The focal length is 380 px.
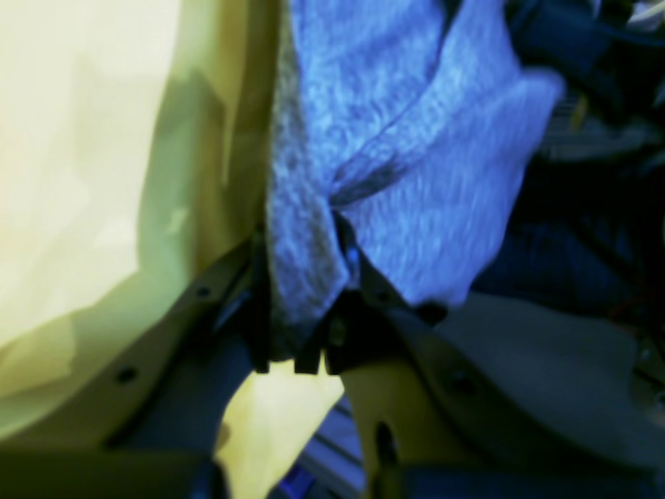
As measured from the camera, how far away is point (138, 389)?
5.7 cm

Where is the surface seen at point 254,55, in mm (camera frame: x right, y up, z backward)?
(-27, 67, -129)

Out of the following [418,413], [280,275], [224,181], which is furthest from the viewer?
[224,181]

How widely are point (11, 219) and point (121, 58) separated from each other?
1.99 inches

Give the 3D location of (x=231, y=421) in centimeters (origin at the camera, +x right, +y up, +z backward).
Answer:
(-4.4, -7.4, -15.8)

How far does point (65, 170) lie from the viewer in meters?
0.092

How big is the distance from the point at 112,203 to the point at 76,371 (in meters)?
0.051

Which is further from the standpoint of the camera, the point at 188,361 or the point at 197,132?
the point at 197,132

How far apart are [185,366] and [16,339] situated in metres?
0.062

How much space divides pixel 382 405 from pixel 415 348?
1.7 centimetres

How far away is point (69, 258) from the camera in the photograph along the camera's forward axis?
9.7 centimetres

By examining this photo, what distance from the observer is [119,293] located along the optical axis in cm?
10.9

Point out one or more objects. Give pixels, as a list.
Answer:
- grey knit [404, 139]

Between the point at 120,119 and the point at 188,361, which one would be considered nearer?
the point at 188,361

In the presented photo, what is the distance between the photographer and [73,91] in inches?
3.54

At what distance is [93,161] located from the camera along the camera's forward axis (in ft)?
0.317

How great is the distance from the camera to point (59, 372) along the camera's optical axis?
10.0 cm

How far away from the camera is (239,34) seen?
0.123m
